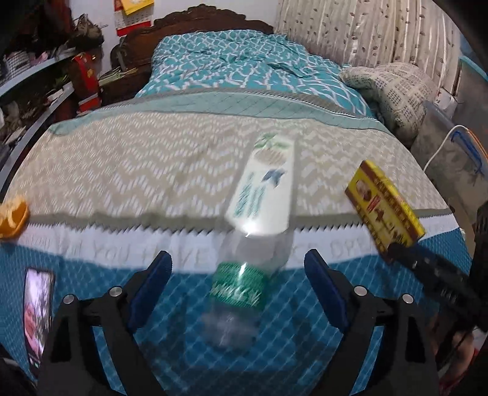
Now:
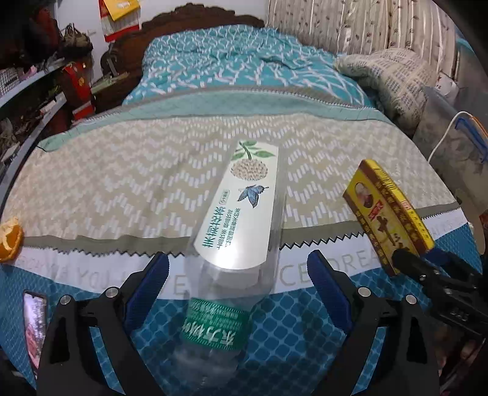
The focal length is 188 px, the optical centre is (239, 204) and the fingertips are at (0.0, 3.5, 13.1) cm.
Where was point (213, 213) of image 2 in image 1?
[242, 190]
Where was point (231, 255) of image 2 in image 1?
[259, 223]
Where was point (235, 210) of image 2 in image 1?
[261, 188]
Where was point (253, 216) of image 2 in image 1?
[274, 194]
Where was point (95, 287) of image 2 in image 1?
[112, 261]
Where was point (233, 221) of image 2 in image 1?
[259, 196]
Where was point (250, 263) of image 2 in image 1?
[275, 230]
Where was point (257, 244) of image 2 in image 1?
[280, 216]
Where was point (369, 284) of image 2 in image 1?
[367, 271]
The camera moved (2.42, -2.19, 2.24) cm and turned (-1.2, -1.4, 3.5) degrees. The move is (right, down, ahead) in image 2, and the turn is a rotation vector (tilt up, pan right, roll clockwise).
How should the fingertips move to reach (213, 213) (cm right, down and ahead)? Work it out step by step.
Same point in image 1: (242, 190)
Lens distortion: small
Corrected for the turn = (242, 190) rotated by (1.2, 1.4, -3.5) degrees = (246, 186)
Parallax in x = 246 - 213 = 33 px
Pixels from centre = 246 - 239 = 7 px
Depth = (focal length * move right - pixels from centre * move ahead) / parallax = (188 * 2.42 - 7 * 2.24) / 33 = (454.96 - 15.68) / 33 = 439.28 / 33 = 13.3 cm
Right of the camera = (x - centre x) * depth / focal length = (213 - 239) * 13.3 / 188 = -1.8 cm
Down from the camera = (y - centre y) * depth / focal length = (213 - 204) * 13.3 / 188 = 0.6 cm
Offset = (right, down, depth) - fingertips = (-1.8, 0.6, 13.3) - (0.0, 3.5, 13.1) = (-1.8, -2.9, 0.2) cm
Between the fingers? no
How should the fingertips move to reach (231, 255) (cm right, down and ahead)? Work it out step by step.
Same point in image 1: (259, 223)
Lens distortion: small
Corrected for the turn = (259, 223) rotated by (1.2, 1.4, -3.5) degrees = (265, 218)
Parallax in y = 218 - 255 = -37 px
Pixels from centre = 218 - 204 = 14 px
Depth = (focal length * move down - pixels from centre * move ahead) / parallax = (188 * (-2.19) - 14 * 2.24) / (-37) = (-411.72 - 31.36) / (-37) = -443.08 / (-37) = 12.0 cm
Right of the camera = (x - centre x) * depth / focal length = (231 - 239) * 12.0 / 188 = -0.5 cm
Down from the camera = (y - centre y) * depth / focal length = (255 - 204) * 12.0 / 188 = 3.3 cm
Offset = (right, down, depth) - fingertips = (-0.5, 3.3, 12.0) - (0.0, 3.5, 13.1) = (-0.5, -0.2, -1.1) cm
Between the fingers? yes
